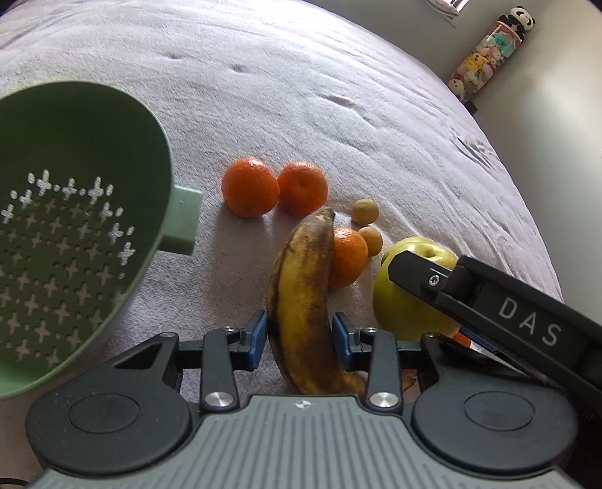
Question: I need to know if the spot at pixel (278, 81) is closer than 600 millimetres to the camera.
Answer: Yes.

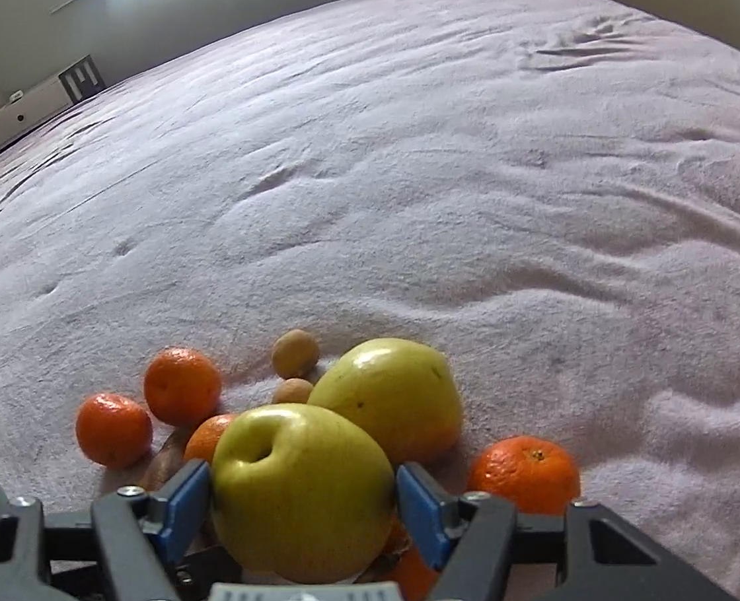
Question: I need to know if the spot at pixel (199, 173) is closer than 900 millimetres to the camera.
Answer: Yes.

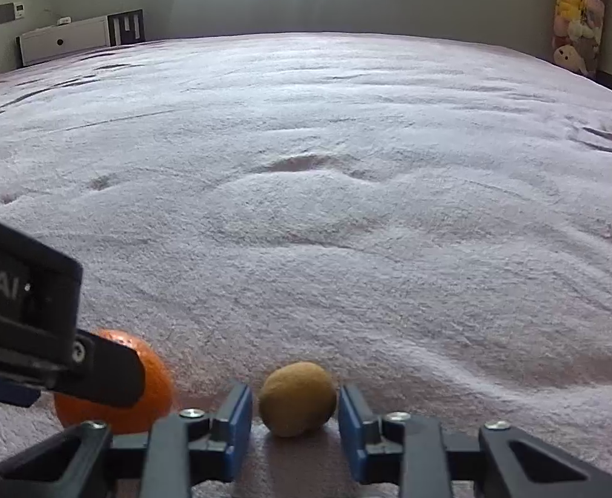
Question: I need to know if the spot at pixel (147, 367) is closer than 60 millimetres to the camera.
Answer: No.

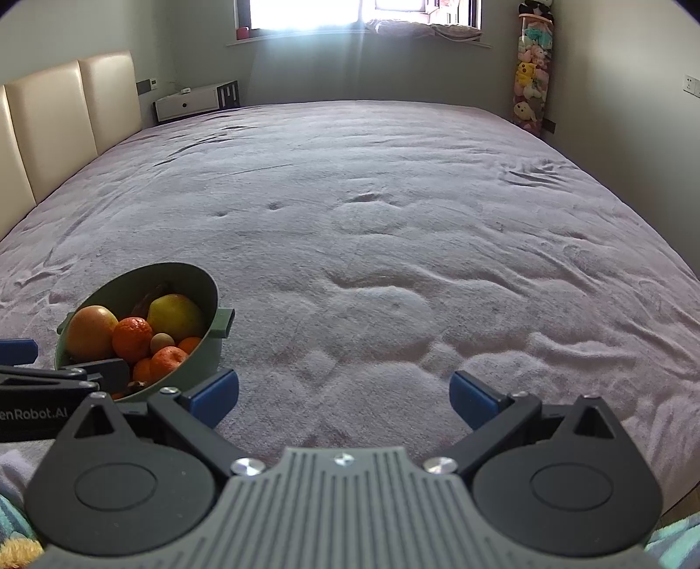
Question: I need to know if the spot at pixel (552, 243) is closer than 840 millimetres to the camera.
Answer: Yes.

